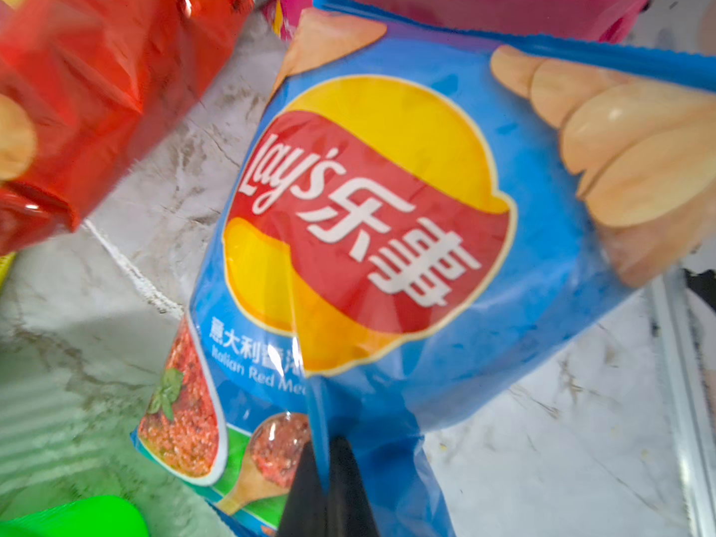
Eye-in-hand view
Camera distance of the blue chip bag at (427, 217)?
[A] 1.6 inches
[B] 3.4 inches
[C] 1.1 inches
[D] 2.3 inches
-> B
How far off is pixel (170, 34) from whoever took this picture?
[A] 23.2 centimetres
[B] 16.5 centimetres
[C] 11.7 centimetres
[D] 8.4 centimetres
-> B
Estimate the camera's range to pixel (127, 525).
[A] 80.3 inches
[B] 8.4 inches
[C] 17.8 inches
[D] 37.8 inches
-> B
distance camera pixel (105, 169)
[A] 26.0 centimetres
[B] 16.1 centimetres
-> B
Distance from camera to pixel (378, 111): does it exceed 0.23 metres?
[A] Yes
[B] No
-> B
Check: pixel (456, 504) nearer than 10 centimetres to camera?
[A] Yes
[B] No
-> B
